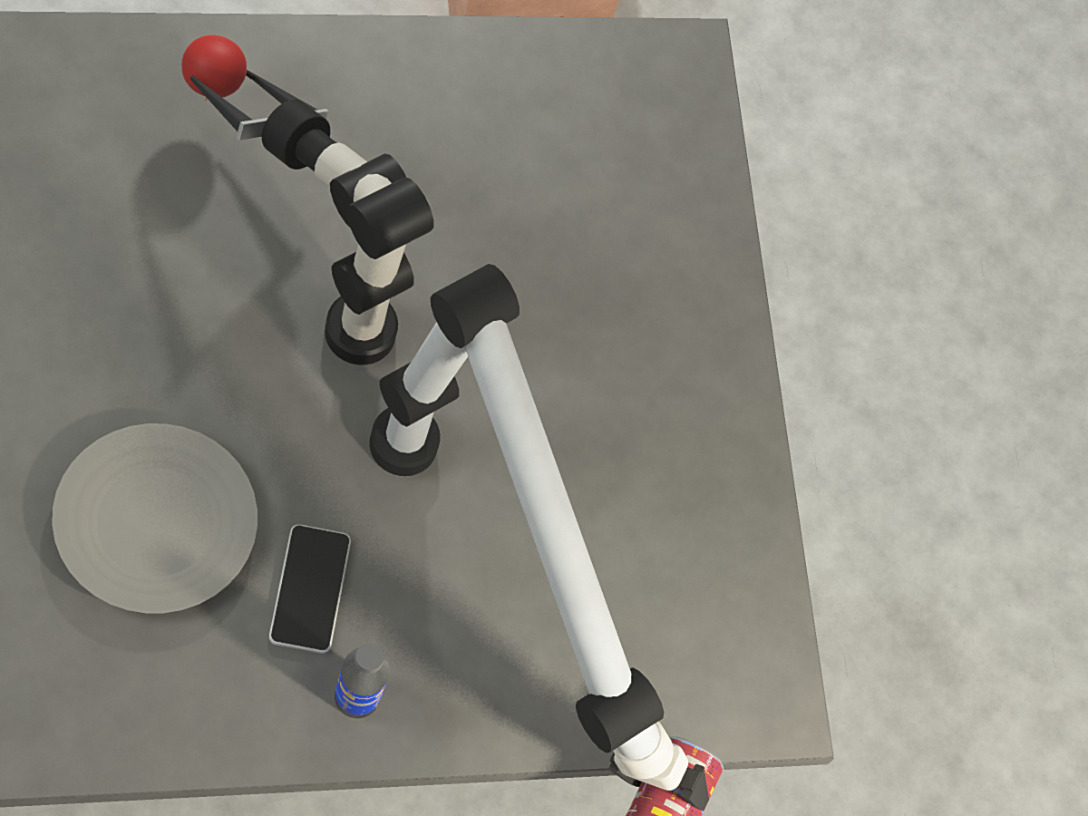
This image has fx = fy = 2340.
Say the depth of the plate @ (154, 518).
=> 2.66 meters
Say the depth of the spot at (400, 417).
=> 2.59 meters
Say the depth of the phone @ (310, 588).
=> 2.65 meters
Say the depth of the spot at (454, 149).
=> 2.92 meters
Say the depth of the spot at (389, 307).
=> 2.78 meters
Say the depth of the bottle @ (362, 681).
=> 2.50 meters
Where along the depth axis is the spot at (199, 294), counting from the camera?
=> 2.78 meters
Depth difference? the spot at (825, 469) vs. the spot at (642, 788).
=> 1.25 meters
